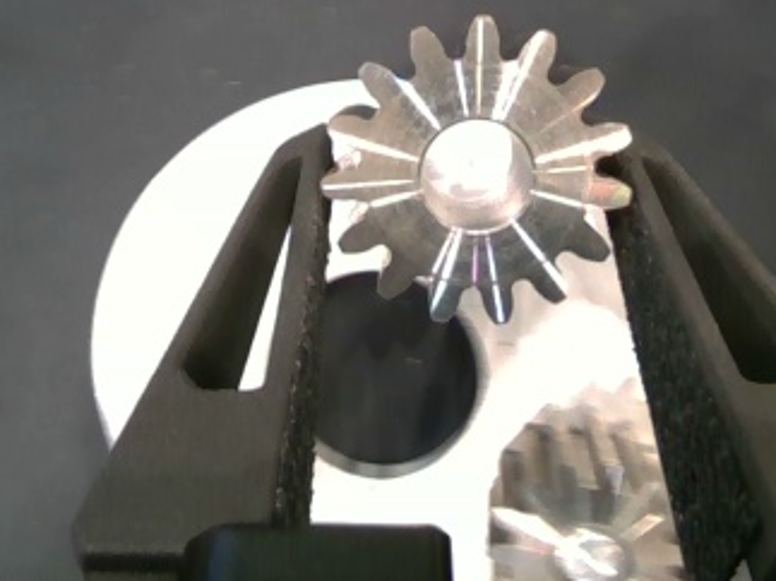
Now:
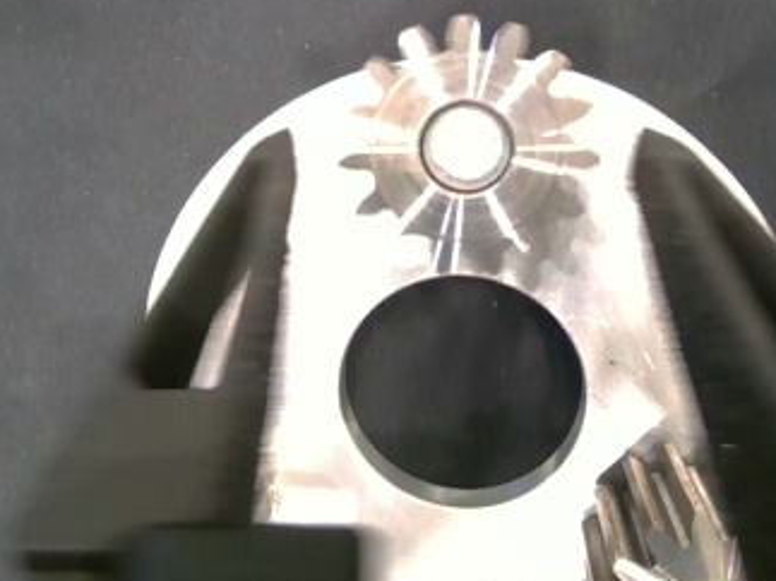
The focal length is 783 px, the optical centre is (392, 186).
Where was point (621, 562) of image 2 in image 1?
[501, 512]
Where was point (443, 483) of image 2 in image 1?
[366, 462]
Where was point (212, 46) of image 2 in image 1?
[153, 87]
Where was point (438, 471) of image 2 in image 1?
[361, 451]
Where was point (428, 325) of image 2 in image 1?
[347, 321]
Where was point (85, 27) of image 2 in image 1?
[44, 75]
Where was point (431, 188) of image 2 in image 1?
moved
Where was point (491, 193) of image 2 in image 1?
moved
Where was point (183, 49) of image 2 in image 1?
[129, 90]
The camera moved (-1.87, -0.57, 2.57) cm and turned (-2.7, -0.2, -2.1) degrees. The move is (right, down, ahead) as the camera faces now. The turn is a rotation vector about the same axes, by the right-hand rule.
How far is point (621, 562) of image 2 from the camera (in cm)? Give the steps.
In image 1: (501, 512)
Lens distortion: small
Without the rotation = (501, 512) rotated by (2.7, 0.2, 2.1) degrees = (491, 473)
Parallax in x = 491 - 621 = -130 px
Pixels from centre = 491 - 392 = 99 px
Depth = (focal length · move right - pixels from centre · move ahead) / parallax = (783 · (-1.87) - 99 · 2.57) / (-130) = (-1464.21 - 254.43) / (-130) = -1718.64 / (-130) = 13.2 cm
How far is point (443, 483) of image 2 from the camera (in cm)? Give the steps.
In image 1: (366, 462)
Lens distortion: small
Without the rotation = (366, 462) rotated by (2.7, 0.2, 2.1) degrees = (360, 420)
Parallax in x = 360 - 443 = -83 px
Pixels from centre = 360 - 392 = -32 px
Depth = (focal length · move right - pixels from centre · move ahead) / parallax = (783 · (-1.87) - (-32) · 2.57) / (-83) = (-1464.21 - (-82.24)) / (-83) = -1381.97 / (-83) = 16.7 cm
